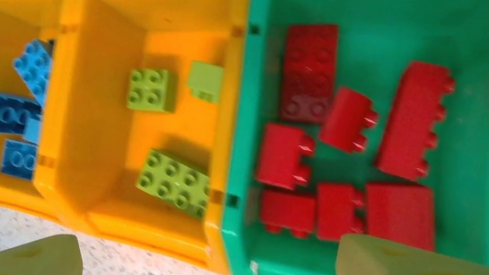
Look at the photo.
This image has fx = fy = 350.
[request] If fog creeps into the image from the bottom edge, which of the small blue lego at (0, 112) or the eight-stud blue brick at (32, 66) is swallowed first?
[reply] The small blue lego
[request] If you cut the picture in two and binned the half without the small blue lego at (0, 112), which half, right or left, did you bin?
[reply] Right
